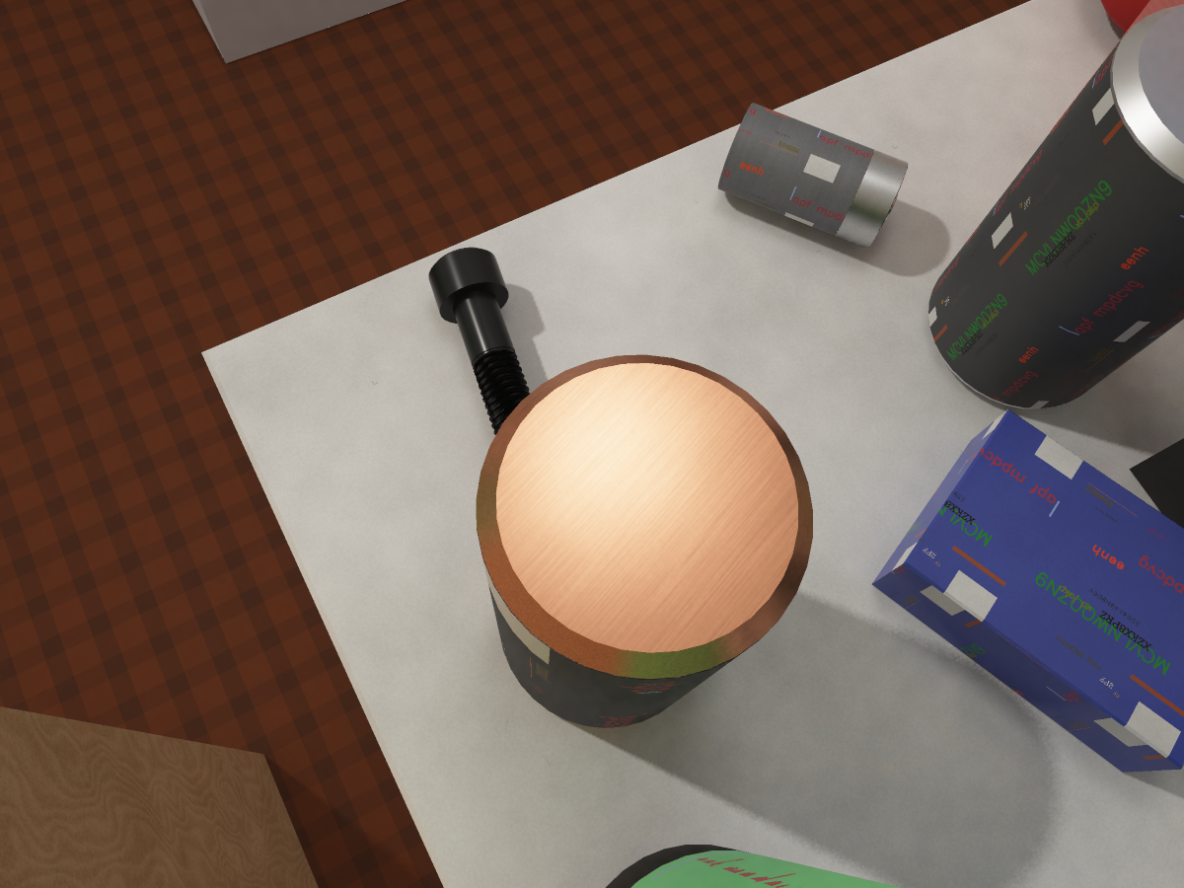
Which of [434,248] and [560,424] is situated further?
[434,248]

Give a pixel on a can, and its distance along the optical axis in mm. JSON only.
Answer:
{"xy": [637, 534], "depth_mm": 167}

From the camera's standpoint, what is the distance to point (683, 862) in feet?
0.691

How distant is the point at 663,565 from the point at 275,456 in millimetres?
178

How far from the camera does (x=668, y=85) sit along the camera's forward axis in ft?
4.615

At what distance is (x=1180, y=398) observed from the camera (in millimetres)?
325

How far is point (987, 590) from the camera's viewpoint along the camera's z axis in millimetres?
264

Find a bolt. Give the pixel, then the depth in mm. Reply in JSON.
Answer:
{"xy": [481, 326], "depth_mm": 297}

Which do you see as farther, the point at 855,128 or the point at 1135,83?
the point at 855,128

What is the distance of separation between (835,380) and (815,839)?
0.152 m

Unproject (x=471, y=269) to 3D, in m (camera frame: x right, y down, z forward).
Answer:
(-0.041, -0.059, 0.300)

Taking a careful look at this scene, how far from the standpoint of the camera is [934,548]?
268mm

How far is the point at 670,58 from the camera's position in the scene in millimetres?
1428

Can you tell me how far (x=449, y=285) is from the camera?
11.80 inches

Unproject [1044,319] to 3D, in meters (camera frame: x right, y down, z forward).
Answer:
(0.138, -0.038, 0.272)

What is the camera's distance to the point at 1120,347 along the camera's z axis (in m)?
0.273

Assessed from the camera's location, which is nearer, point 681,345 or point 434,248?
point 681,345

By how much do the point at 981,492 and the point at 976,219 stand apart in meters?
0.131

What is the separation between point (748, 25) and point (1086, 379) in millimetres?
1349
